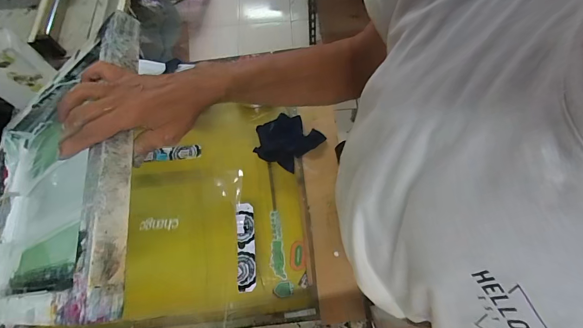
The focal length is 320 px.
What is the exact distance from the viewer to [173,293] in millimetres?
664

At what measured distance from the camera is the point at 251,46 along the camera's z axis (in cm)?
194.8

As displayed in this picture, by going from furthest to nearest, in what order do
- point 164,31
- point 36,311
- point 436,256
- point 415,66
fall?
point 164,31 > point 36,311 > point 415,66 > point 436,256

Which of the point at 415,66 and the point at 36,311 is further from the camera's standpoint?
the point at 36,311

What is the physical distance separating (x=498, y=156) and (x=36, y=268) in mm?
572

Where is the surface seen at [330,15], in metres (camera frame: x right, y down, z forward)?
(0.200, -0.763, 1.657)

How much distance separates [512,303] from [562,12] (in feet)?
0.54

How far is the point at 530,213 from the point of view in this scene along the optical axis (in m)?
0.18

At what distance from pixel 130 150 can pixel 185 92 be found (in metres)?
0.09

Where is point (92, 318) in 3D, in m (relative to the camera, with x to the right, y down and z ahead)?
(-0.175, 0.136, 0.278)

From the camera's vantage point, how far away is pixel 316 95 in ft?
1.44

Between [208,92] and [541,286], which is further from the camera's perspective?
[208,92]

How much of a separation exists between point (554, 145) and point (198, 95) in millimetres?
316

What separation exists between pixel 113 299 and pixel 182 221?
0.42 metres

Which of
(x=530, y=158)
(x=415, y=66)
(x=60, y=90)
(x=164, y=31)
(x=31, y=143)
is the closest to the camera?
(x=530, y=158)

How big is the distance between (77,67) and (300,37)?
58.34 inches

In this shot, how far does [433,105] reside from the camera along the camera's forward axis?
0.24 meters

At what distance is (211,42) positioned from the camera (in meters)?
1.79

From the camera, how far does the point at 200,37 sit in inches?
68.02

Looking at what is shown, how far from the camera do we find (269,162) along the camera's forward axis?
25.90 inches

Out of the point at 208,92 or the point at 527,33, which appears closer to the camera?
the point at 527,33

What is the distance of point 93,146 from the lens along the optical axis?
0.34m

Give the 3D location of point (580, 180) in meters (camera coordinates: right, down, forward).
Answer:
(0.136, 0.008, 0.155)
